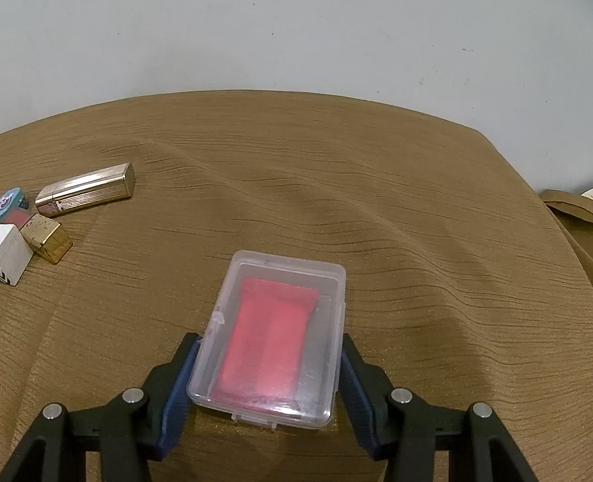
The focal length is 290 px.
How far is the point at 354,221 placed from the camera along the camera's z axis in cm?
17.6

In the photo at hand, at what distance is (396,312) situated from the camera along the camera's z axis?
13.5 centimetres

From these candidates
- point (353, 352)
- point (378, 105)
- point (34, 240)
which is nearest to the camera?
point (353, 352)

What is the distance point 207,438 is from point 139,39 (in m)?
0.44

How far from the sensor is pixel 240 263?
0.11 metres

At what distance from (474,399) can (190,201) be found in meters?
0.20

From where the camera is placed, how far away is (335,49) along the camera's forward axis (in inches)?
12.43

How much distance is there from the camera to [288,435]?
0.09 metres

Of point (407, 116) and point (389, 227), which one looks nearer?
point (389, 227)

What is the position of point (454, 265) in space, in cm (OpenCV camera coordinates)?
(9.7, 1.4, 15.9)

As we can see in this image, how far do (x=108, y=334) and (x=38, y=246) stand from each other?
83 mm

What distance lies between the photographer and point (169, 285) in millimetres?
137

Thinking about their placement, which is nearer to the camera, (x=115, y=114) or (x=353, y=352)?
(x=353, y=352)

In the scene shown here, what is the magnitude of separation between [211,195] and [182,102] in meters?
0.22

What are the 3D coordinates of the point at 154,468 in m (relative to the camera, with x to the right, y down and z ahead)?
(-0.053, 0.087, 0.075)

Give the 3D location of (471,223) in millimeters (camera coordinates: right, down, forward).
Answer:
(133, -15, 191)

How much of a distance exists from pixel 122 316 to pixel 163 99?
328mm

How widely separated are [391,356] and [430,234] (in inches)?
3.61

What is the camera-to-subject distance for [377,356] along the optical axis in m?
0.12

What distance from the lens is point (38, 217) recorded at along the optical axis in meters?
0.13

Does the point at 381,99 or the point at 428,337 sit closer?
the point at 428,337

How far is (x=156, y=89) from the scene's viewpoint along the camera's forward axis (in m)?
0.34

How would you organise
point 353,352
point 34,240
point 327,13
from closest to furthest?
1. point 353,352
2. point 34,240
3. point 327,13
